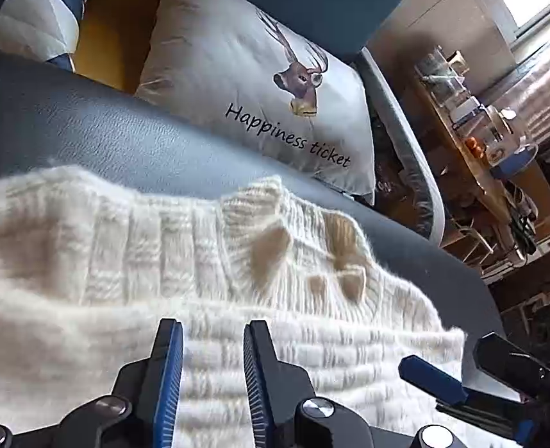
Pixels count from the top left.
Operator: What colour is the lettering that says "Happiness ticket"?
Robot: black
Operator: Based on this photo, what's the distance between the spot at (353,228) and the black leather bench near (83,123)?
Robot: About 21.5 centimeters apart.
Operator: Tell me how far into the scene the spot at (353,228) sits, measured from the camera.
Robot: About 31.4 centimeters.
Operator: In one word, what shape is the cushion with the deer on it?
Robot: square
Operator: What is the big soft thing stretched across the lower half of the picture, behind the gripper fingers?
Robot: a ribbed knitted fabric item
